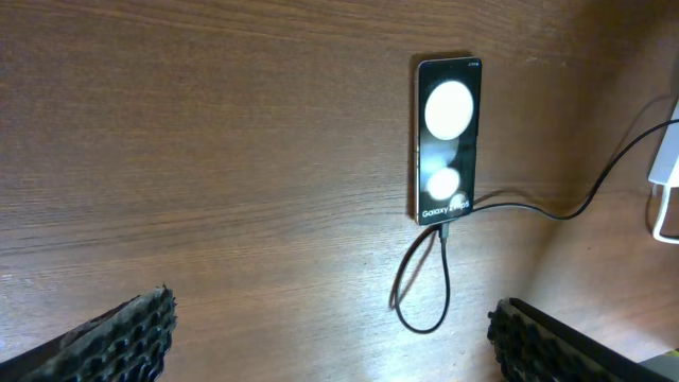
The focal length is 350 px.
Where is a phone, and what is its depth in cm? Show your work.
Location: (447, 102)
Opposite edges: (441, 222), (449, 58)
Size in pixels = √((449 - 441)² + (222 - 58)²) = 164 px
True size ≈ 16.4 cm
Depth = focal length × true size / size in pixels = 350 × 16.4 / 164 = 35.0 cm
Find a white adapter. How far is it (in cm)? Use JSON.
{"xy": [663, 175], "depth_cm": 48.4}
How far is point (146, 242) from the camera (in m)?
0.279
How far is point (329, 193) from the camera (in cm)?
32.4
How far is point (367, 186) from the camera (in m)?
0.336
